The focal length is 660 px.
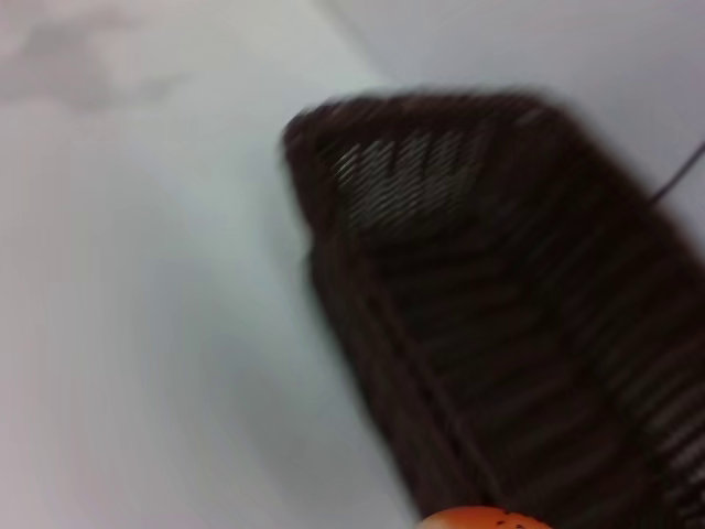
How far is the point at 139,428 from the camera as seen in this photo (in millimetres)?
326

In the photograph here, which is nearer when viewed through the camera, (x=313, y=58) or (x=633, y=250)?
(x=633, y=250)

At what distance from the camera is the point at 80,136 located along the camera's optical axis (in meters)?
0.424

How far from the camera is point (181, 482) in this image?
1.039ft

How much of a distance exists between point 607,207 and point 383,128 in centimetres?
13.3

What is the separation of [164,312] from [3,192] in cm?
12.0

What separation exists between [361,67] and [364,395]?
298 mm

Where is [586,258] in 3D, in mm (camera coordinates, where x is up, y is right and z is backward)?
(5, 134, -397)

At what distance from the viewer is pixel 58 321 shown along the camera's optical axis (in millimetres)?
348

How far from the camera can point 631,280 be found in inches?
14.78

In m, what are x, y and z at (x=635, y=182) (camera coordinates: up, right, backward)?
(0.046, 0.150, -0.366)

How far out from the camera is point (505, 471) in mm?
352

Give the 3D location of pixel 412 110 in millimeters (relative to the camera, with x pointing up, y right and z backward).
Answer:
(86, 29, -372)

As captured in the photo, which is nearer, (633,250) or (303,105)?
(633,250)

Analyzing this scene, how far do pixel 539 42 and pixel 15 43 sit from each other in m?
0.349

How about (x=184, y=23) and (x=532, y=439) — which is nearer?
(x=532, y=439)

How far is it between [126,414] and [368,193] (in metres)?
0.180

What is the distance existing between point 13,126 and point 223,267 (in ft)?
0.530

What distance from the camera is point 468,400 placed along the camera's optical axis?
0.371 metres

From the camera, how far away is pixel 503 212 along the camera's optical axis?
0.439m

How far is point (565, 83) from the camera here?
0.395m
